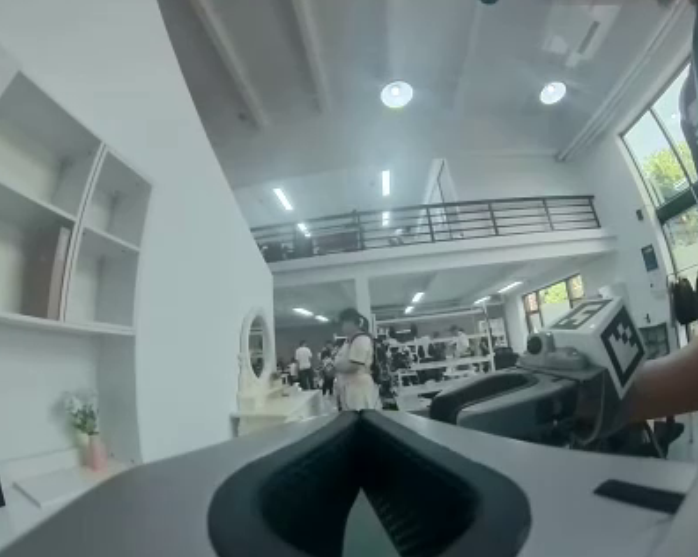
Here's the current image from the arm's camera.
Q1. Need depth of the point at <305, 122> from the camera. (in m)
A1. about 4.92 meters

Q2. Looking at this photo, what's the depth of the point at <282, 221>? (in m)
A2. about 5.99 meters

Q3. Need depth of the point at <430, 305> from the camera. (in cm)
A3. about 602 centimeters

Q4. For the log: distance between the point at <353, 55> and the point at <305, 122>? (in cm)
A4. about 158 centimeters

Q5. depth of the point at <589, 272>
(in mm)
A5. about 4797 millimeters

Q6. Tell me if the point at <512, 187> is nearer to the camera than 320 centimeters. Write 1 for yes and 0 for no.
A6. 0

